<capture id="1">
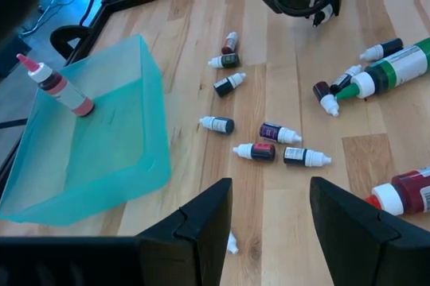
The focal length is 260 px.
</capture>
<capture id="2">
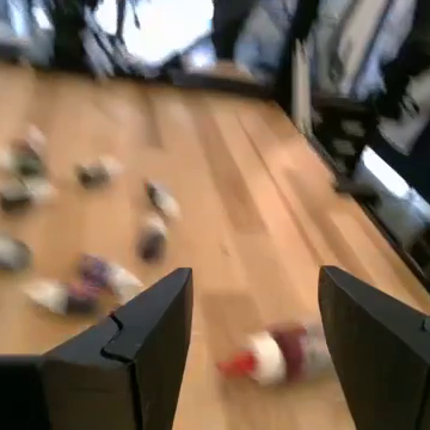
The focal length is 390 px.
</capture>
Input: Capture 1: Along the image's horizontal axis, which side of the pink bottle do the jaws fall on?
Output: Right.
